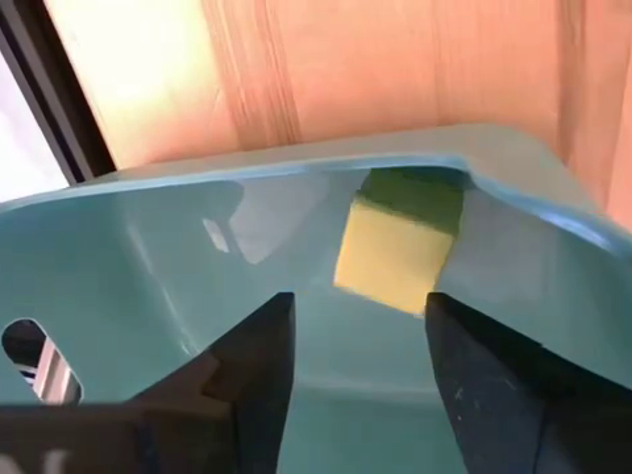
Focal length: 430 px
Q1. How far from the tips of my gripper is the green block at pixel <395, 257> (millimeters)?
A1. 18 mm

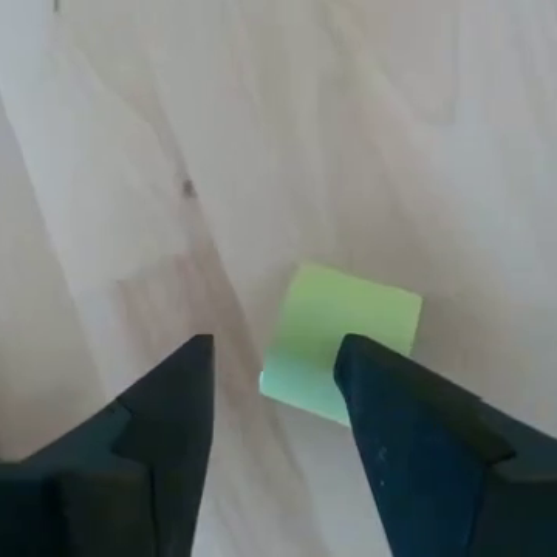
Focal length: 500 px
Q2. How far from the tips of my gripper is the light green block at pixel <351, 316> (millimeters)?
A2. 18 mm

